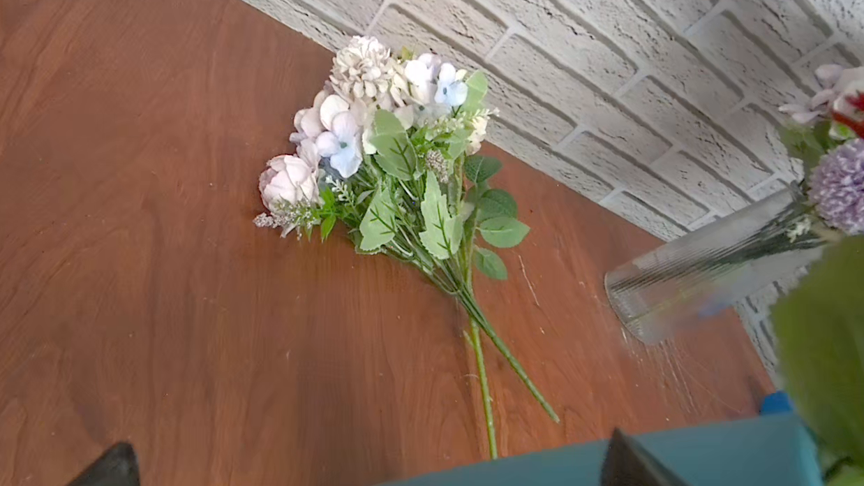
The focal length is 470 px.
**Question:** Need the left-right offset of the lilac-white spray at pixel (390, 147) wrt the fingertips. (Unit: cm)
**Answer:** Right: 1.1 centimetres

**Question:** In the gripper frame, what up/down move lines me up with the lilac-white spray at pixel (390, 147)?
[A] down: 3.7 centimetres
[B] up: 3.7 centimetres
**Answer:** [A] down: 3.7 centimetres

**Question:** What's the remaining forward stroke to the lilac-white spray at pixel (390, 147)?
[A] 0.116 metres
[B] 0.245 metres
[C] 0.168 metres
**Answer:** [B] 0.245 metres

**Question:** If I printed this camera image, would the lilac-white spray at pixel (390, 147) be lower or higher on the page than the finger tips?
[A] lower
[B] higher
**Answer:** [B] higher

